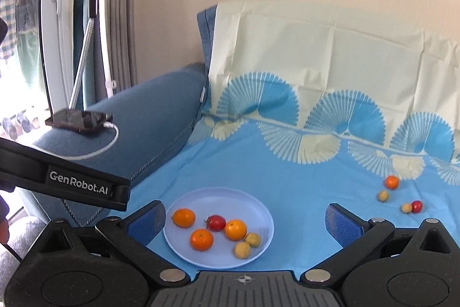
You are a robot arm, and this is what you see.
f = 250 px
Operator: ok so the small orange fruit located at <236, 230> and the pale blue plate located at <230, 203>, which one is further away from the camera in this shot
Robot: the pale blue plate
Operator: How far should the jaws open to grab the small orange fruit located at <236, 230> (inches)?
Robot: 1.5 inches
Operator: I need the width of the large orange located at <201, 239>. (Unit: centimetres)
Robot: 3.8 centimetres
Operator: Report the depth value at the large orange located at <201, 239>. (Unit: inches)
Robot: 14.6 inches
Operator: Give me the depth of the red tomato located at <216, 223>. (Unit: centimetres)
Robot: 41.4 centimetres
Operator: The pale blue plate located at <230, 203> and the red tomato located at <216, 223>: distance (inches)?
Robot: 2.8 inches
